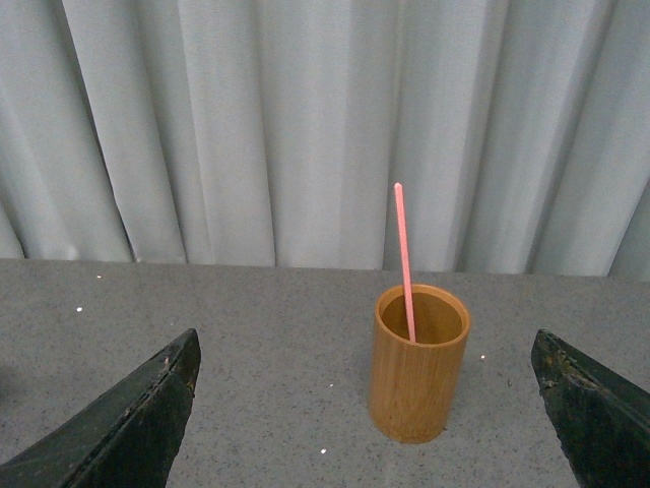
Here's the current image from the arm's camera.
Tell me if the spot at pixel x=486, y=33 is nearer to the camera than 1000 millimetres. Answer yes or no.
yes
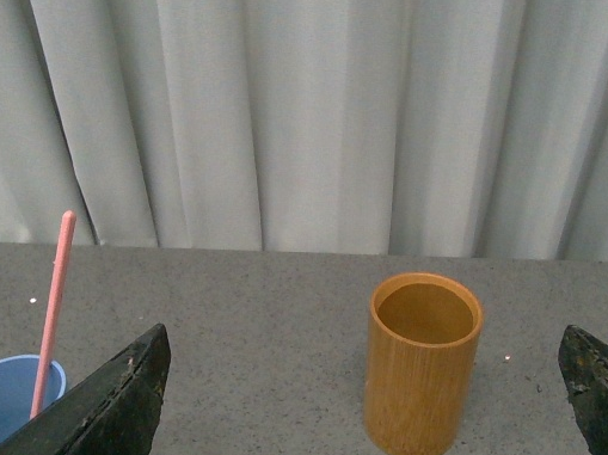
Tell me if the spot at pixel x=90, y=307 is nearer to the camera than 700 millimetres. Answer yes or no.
yes
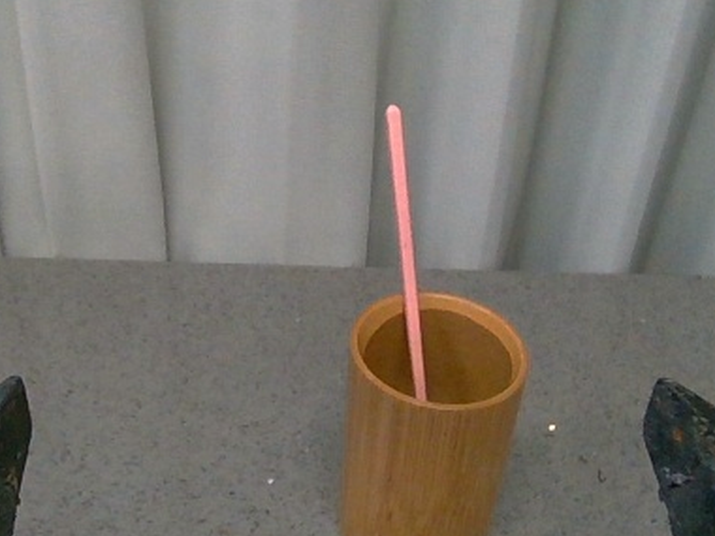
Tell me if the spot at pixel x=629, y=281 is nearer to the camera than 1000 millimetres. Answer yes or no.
yes
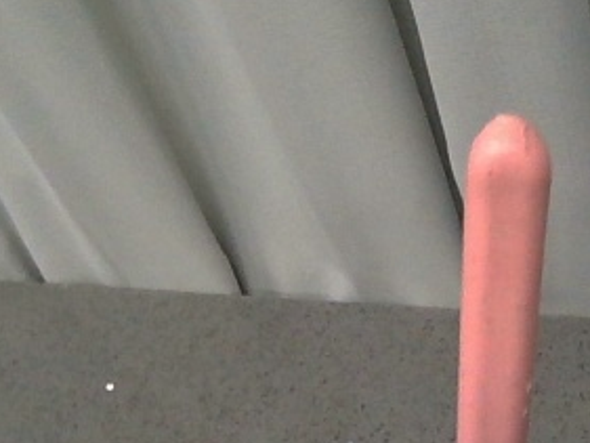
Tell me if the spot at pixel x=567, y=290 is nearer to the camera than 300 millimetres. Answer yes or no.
no
